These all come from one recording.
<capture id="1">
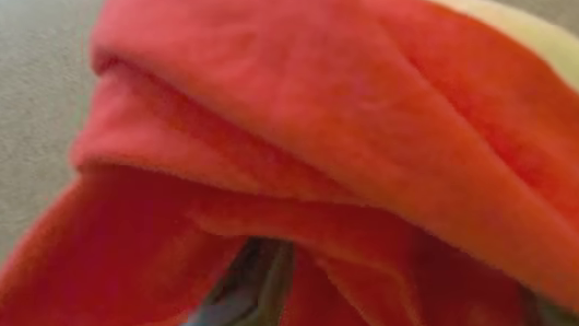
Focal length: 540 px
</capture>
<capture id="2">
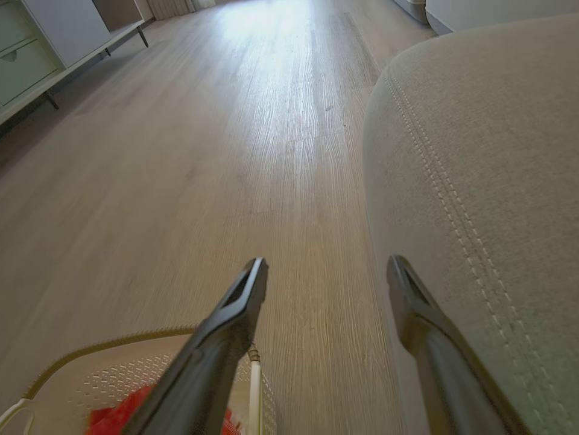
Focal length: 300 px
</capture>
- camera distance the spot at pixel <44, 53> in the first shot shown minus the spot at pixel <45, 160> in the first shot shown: 1.6 in
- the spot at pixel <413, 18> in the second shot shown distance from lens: 55.8 in
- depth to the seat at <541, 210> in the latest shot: 5.2 in
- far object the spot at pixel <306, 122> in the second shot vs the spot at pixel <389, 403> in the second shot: the spot at pixel <306, 122> in the second shot
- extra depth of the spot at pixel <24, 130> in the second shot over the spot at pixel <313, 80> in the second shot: 14.7 in
